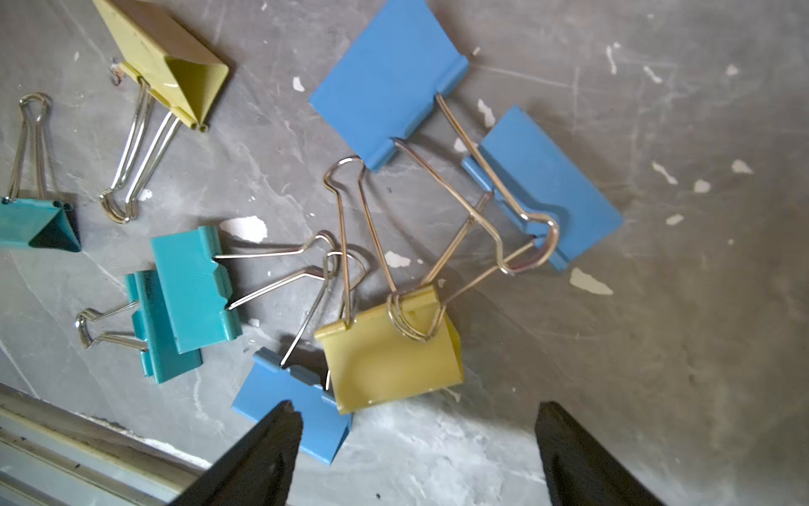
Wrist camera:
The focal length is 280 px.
I need the approach-axis distance from the fingertips to the loose yellow clip at 389,357. (Unit: millimetres) Roughly is fine.
Answer:
17
Give me the in-plane correction for aiming the gripper at the loose yellow clip at 389,357. (Unit: millimetres) Roughly is fine.
Answer:
left by 10 and up by 7
